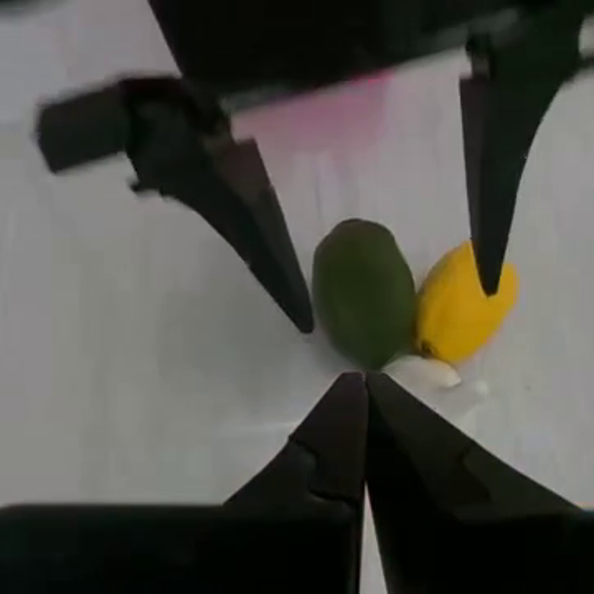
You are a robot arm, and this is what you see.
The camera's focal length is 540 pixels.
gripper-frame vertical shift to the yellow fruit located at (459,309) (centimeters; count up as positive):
-4
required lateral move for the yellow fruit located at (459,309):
right
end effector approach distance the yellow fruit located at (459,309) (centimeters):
14
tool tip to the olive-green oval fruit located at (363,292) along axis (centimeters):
14
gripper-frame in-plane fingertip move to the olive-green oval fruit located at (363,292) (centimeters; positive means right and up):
(1, -3)
